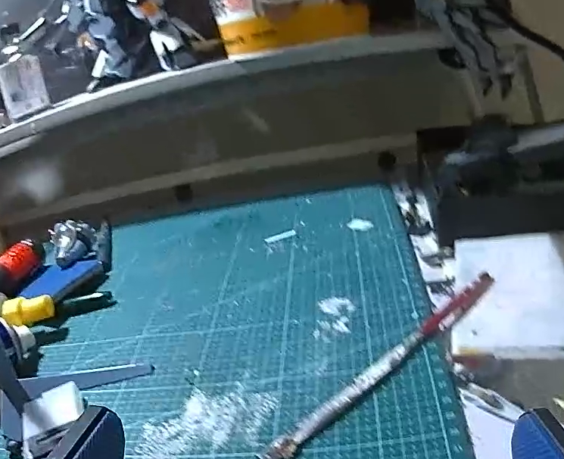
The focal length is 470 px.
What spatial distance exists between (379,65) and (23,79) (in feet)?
1.256

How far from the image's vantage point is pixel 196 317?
311mm

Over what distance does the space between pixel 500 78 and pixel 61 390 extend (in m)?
0.397

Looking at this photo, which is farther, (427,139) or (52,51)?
(52,51)

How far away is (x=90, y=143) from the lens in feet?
1.777

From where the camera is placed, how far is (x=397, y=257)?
0.325 metres

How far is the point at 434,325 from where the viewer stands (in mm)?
249

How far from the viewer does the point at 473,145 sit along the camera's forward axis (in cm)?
31.8

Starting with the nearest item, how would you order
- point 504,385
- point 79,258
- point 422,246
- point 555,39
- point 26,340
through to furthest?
point 504,385, point 26,340, point 422,246, point 79,258, point 555,39

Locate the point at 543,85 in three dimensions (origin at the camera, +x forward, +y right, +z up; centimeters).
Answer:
(44.3, 28.4, 16.7)

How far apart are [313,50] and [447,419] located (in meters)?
0.291

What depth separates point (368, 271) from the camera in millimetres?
317

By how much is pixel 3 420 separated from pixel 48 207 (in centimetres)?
37.6

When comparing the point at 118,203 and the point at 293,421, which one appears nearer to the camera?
the point at 293,421

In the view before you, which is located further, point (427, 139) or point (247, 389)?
point (427, 139)

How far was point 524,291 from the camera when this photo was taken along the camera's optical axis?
25.4cm

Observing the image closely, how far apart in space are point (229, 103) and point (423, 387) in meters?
0.386

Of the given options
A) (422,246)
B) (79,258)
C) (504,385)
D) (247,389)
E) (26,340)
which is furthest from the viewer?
(79,258)

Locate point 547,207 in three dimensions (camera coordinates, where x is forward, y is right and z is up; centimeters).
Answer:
(28.1, 17.9, 1.9)

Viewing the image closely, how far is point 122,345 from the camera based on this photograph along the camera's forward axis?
11.75 inches

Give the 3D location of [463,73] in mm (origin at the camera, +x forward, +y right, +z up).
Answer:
(433, 181, 162)

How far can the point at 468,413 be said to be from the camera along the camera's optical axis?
193 millimetres

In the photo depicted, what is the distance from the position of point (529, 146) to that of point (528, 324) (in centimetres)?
11.8
